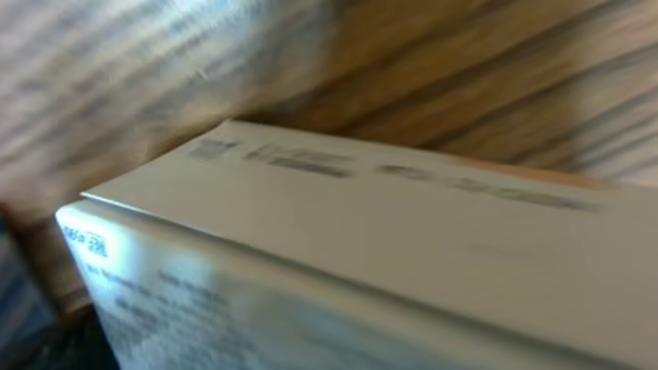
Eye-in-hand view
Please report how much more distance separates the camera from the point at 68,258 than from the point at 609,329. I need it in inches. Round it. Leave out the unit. 2
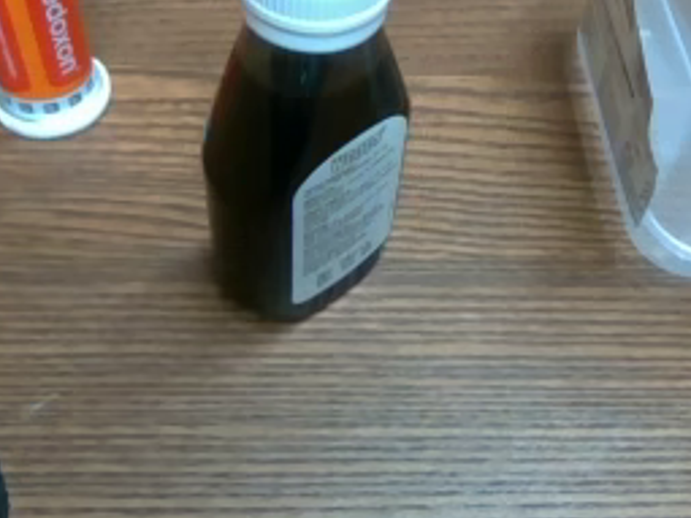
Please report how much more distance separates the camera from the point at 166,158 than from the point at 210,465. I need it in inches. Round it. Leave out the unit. 2
